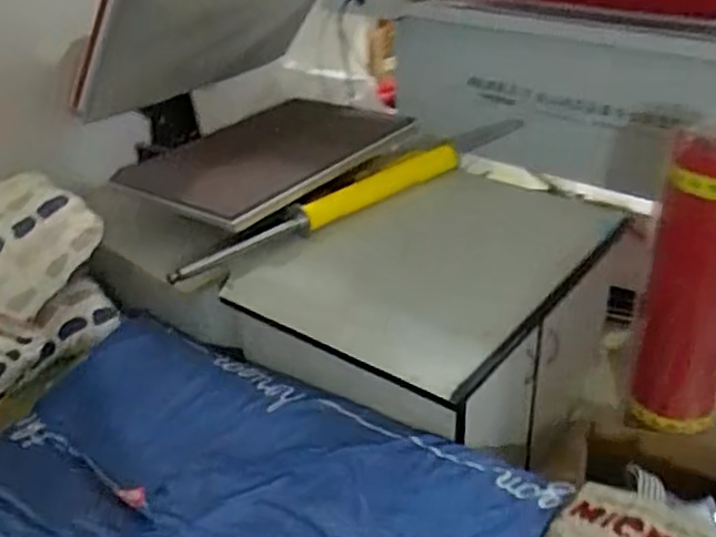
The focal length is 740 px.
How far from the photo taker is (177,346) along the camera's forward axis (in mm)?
1521

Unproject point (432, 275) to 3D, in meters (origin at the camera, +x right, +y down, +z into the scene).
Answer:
(0.156, 0.015, 1.543)

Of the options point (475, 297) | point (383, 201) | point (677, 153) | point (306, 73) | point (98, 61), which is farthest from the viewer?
point (306, 73)

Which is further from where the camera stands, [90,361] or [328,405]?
[90,361]

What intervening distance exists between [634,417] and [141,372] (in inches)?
43.10

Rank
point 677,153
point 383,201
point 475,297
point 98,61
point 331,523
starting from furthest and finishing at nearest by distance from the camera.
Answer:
point 98,61 → point 383,201 → point 475,297 → point 677,153 → point 331,523

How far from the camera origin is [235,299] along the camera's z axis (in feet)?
4.76

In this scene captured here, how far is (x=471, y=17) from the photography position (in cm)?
210.0

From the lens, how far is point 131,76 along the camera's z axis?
76.11 inches

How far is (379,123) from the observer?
1.95m

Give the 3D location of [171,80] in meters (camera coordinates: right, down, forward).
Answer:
(-0.483, -0.488, 1.933)

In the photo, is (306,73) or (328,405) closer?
(328,405)

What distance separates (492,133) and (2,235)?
1380 mm

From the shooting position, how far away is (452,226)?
5.437 feet

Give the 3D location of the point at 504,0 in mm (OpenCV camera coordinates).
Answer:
(399, -730, 2003)

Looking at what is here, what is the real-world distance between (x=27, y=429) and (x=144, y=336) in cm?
27.4

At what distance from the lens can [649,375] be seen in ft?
5.36

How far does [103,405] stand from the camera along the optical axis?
144.8 cm

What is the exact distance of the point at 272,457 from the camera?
4.250ft

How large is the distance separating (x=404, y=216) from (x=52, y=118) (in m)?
1.01

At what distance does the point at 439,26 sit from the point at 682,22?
703 mm

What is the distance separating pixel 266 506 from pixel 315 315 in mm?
363
